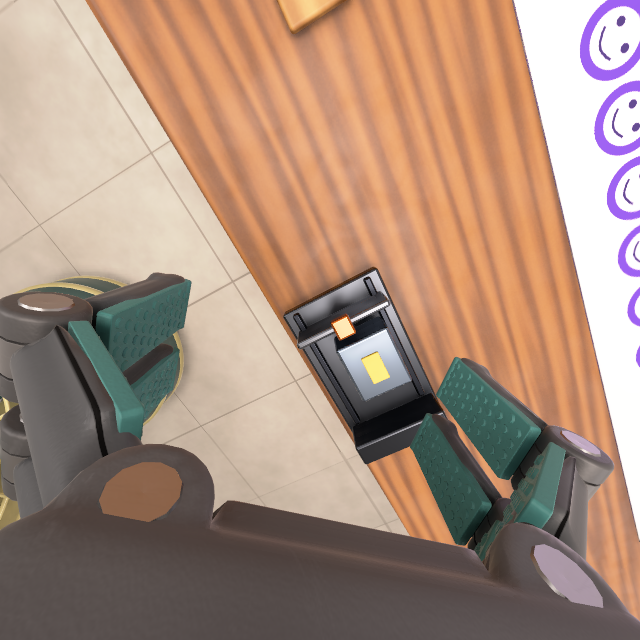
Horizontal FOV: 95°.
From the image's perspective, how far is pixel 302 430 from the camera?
1.23 metres

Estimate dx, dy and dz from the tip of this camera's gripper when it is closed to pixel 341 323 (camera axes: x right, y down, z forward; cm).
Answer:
(2.1, -2.0, 10.9)

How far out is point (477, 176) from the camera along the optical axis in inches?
10.01

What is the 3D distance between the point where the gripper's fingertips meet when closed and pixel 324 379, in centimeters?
17.7

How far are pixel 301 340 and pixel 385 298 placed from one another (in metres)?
0.08

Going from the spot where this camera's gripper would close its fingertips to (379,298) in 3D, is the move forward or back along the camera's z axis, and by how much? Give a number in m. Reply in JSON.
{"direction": "forward", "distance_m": 0.123}

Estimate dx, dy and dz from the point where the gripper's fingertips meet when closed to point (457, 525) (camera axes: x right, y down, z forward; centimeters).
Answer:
(5.0, 4.7, -2.8)

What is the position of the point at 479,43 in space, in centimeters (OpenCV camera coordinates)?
(12.3, -21.3, 22.4)

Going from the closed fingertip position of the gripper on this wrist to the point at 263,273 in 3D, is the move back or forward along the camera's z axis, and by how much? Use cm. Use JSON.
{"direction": "forward", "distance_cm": 15.1}

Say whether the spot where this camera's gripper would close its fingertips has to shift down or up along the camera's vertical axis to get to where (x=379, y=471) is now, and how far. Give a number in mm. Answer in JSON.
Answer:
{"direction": "down", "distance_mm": 164}

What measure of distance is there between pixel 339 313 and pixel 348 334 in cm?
3.3

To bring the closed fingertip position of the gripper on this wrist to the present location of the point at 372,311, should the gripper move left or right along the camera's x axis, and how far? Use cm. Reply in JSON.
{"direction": "right", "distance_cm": 4.7}

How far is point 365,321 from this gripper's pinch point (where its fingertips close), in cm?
16.2

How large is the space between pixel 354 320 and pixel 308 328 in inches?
1.94

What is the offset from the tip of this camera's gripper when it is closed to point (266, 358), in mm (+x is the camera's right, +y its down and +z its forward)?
(-203, 125, 995)

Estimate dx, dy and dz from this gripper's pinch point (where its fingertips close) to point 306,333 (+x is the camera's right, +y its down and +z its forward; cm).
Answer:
(-0.9, -1.1, 13.6)

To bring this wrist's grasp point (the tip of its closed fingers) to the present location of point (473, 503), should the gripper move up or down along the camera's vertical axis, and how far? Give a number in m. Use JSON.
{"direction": "down", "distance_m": 0.037}

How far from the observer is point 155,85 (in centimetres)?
22.9

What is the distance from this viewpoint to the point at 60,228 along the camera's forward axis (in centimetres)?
95.6

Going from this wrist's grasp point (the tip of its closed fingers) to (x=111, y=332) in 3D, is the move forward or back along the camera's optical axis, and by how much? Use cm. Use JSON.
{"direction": "back", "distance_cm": 5.6}
